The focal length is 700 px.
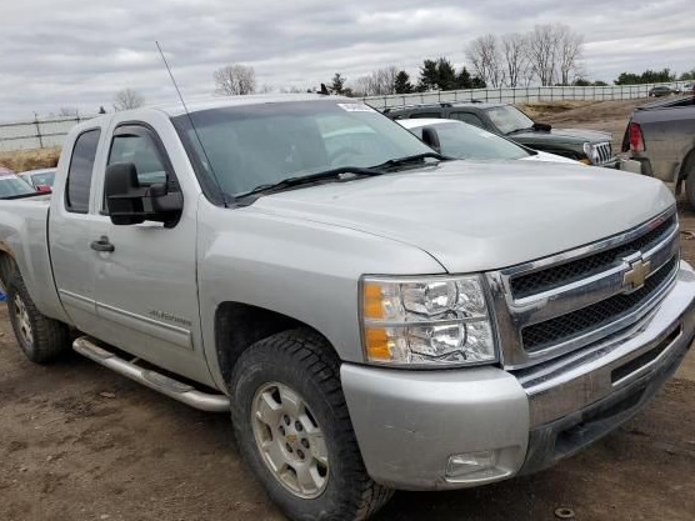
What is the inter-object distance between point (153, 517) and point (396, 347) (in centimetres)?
166

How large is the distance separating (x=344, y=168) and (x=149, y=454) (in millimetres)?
1947

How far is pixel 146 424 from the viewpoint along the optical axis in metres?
4.36

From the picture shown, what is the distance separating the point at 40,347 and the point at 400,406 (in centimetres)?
403

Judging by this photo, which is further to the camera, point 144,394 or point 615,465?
point 144,394

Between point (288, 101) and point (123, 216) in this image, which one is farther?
point (288, 101)

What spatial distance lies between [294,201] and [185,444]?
69.1 inches

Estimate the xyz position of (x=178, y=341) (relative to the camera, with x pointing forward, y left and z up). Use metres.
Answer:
(3.51, 0.85, -0.41)

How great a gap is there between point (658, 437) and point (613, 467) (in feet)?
1.35

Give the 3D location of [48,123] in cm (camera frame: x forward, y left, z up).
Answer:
(4349, 1865, 857)

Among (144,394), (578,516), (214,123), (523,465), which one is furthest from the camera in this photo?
(144,394)

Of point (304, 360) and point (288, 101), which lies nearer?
point (304, 360)

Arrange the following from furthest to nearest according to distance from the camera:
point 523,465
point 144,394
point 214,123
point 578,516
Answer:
point 144,394 → point 214,123 → point 578,516 → point 523,465

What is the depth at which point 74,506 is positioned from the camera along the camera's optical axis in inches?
136

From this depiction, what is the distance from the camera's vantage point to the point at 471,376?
2386 millimetres

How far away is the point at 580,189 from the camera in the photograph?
119 inches

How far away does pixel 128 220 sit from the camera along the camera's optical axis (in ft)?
10.9

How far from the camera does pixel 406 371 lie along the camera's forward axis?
95.4 inches

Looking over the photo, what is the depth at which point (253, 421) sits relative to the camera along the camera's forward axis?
3088mm

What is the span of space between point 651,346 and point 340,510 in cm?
141

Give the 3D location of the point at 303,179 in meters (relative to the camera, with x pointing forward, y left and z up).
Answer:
(3.51, 0.22, 0.41)

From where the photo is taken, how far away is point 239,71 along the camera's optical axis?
69.3 ft

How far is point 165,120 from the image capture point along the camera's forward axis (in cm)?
369
